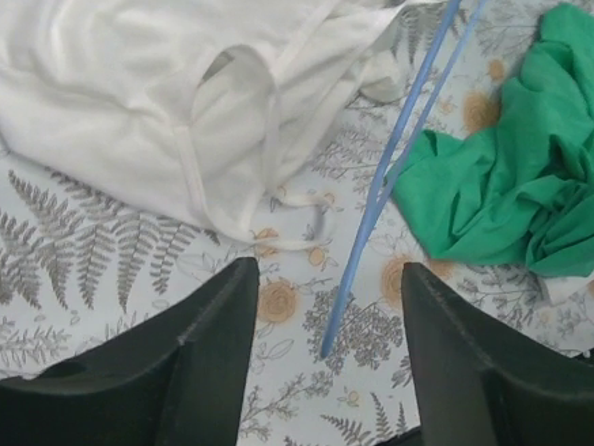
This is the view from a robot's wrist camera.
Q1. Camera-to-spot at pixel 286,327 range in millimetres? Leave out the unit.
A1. 355

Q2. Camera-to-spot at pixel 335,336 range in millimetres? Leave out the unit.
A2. 372

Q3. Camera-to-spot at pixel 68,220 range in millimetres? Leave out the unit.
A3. 298

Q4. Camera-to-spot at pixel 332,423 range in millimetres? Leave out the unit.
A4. 365

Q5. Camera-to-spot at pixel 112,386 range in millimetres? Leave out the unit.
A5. 63

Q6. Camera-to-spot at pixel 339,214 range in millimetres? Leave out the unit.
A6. 382

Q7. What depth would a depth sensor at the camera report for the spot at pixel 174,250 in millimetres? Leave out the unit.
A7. 324

